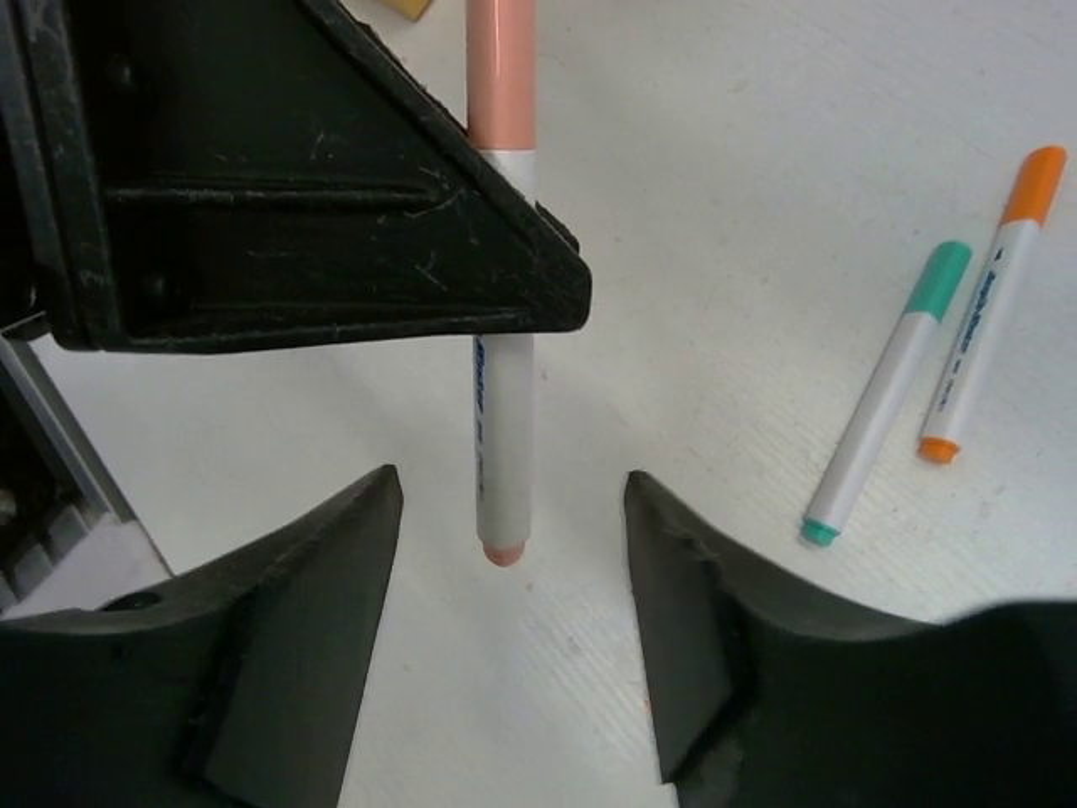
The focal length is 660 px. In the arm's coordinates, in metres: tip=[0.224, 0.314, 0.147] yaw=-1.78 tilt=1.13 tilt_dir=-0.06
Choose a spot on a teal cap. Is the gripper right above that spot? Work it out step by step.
Teal cap: pixel (944, 270)
Going straight down, the gripper lands at: (511, 487)
Gap right in the picture ≈ 0.126 m
Gap up in the picture ≈ 0.089 m
Picture right, in the arm's axes = (cos(yaw), sin(yaw)) = (cos(-1.78), sin(-1.78)) = (-0.208, -0.978)
Picture up, in the arm's axes = (-sin(yaw), cos(yaw)) = (0.978, -0.208)
Move = gap right × picture right + gap up × picture up = 0.126 × (-0.208, -0.978) + 0.089 × (0.978, -0.208) = (0.061, -0.142) m
Goal = tip + move = (0.224, 0.314) + (0.061, -0.142) = (0.285, 0.172) m
Length of the move = √(0.061² + (-0.142)²) = 0.155 m
Lined up (within 0.02 m)? 0.155 ≥ 0.02, so no
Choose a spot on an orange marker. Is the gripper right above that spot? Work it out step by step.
Orange marker: pixel (1007, 265)
Going straight down, the gripper lands at: (511, 487)
Gap right in the picture ≈ 0.147 m
Gap up in the picture ≈ 0.089 m
Picture right, in the arm's axes = (cos(yaw), sin(yaw)) = (cos(-1.78), sin(-1.78)) = (-0.208, -0.978)
Picture up, in the arm's axes = (-sin(yaw), cos(yaw)) = (0.978, -0.208)
Move = gap right × picture right + gap up × picture up = 0.147 × (-0.208, -0.978) + 0.089 × (0.978, -0.208) = (0.056, -0.162) m
Goal = tip + move = (0.224, 0.314) + (0.056, -0.162) = (0.280, 0.152) m
Length of the move = √(0.056² + (-0.162)²) = 0.171 m
Lined up (within 0.02 m)? 0.171 ≥ 0.02, so no
